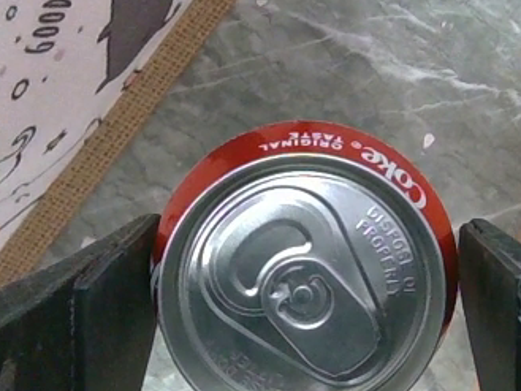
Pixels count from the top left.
Tell the distance of the fingers tips to the red Coke can at (306, 277). Report lengths in millimetres. Roughly is fine. Estimated at 35 millimeters.
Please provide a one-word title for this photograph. Gripping
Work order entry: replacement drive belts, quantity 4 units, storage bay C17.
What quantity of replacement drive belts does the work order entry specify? The work order entry specifies a quantity of 4 units.
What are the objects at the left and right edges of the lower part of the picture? Dark gripper fingers
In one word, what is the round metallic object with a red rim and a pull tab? Can
